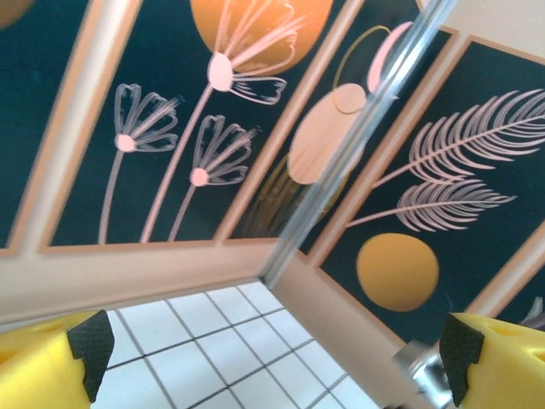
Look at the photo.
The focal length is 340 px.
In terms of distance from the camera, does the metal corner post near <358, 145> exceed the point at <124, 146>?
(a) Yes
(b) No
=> a
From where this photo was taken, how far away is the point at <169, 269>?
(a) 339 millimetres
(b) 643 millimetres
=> b
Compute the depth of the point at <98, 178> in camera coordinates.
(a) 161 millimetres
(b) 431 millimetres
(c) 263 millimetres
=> b
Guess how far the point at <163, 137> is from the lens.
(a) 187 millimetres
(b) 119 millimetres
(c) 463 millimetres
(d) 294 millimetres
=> c
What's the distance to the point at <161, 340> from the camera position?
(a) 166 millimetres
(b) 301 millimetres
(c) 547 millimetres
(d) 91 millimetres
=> c
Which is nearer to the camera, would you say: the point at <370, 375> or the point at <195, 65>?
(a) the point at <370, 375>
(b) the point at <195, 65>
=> b
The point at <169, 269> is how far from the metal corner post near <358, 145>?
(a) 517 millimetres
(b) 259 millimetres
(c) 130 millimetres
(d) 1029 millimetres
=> a
